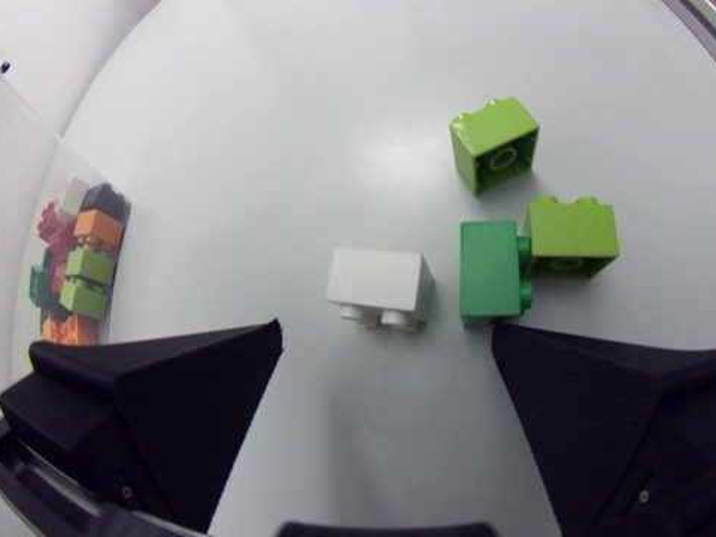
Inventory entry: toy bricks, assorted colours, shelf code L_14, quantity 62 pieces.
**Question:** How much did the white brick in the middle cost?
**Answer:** The photo can't tell me what the white brick cost.

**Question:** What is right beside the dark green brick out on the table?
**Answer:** A lime green brick is right next to it, on its right side.

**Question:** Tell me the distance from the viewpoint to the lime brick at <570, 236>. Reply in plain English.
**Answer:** Looks like 3.7 inches.

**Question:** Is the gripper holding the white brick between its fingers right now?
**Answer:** No, it isn't.

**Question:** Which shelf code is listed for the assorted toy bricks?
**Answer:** The assorted toy bricks are listed under shelf code L_14.

